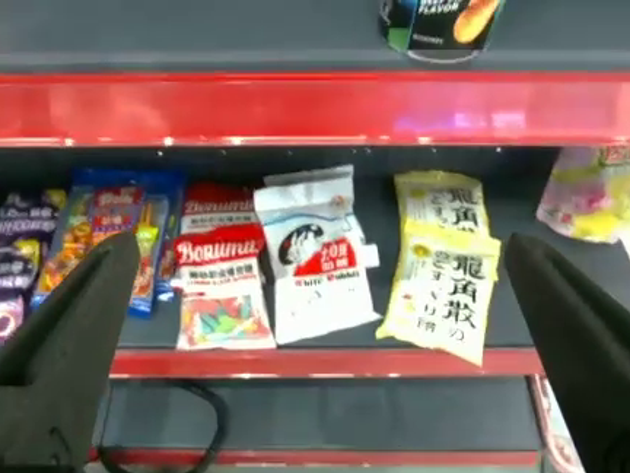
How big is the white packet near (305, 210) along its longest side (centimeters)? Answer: Approximately 21.2cm
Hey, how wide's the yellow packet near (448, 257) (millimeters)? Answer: Approximately 126mm
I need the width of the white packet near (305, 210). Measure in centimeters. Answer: Approximately 12.2cm
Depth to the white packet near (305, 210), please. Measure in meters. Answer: Approximately 0.678m
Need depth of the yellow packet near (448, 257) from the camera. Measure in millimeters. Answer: Approximately 672mm
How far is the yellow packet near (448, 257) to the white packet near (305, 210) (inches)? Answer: Approximately 8.2in
